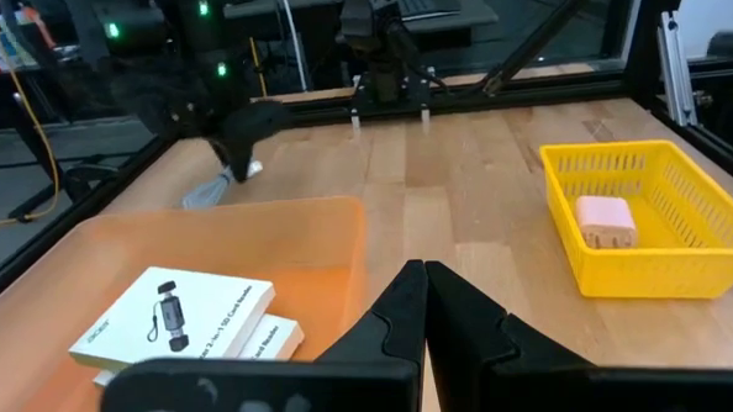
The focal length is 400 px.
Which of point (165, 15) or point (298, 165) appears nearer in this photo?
point (165, 15)

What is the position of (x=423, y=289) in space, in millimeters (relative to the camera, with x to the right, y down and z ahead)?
(12, 18, 84)

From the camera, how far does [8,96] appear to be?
2.10 meters

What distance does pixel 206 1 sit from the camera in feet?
1.25

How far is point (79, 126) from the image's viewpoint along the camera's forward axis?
352.1 cm

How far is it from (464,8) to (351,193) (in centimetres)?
68.7

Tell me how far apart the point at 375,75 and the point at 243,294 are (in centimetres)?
41.6

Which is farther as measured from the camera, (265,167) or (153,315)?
(265,167)

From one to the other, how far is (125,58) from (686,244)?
0.50m

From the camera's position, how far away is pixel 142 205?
50.2 cm

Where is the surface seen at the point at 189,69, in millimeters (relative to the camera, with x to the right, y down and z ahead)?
(-172, -132, 390)

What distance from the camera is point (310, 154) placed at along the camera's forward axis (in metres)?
0.56

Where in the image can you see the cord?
(215, 189)

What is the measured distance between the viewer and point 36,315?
1.012 feet

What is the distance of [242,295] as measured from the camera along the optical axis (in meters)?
0.29

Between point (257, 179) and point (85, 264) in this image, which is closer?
point (85, 264)

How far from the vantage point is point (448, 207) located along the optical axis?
40.9cm

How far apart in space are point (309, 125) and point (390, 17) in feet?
0.67
